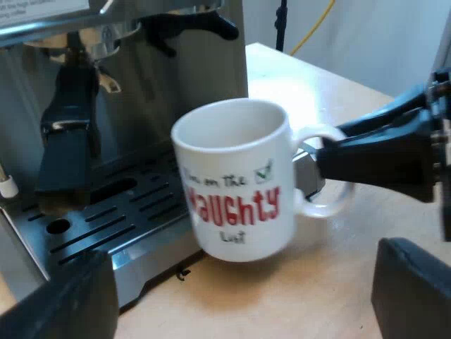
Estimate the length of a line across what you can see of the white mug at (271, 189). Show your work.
Physical size ≈ 11.0 cm
Endpoints: (249, 99), (285, 247)
Size in pixels = √((285 - 249)² + (247 - 99)²) = 152 px
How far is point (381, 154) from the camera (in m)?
0.264
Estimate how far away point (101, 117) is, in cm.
39.3
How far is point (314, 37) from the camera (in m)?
1.498
